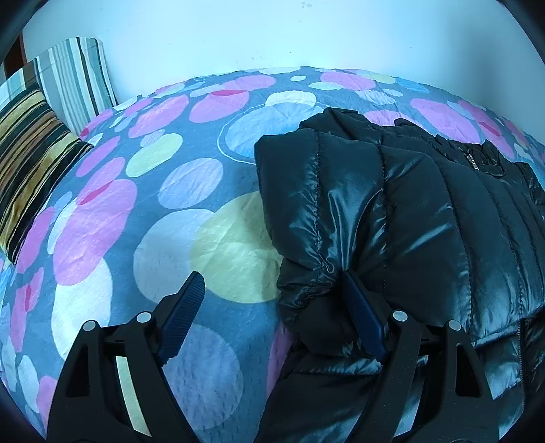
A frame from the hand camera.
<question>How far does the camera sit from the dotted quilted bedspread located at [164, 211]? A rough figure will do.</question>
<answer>~19 cm</answer>
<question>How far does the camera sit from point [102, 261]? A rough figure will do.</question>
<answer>~16 cm</answer>
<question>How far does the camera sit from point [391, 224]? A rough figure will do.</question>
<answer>~11 cm</answer>
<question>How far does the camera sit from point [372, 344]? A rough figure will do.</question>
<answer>~6 cm</answer>
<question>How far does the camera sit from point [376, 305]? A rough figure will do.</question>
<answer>~8 cm</answer>
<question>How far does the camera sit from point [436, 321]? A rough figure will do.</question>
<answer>~7 cm</answer>
